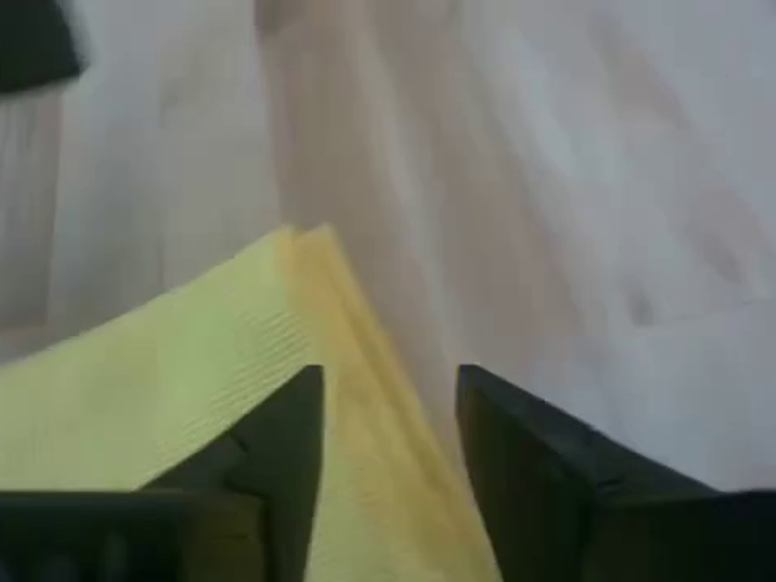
where's the yellow towel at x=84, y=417 from the tool tip, lateral vertical and depth -> left 8.7 cm, down 3.5 cm, forward 3.8 cm
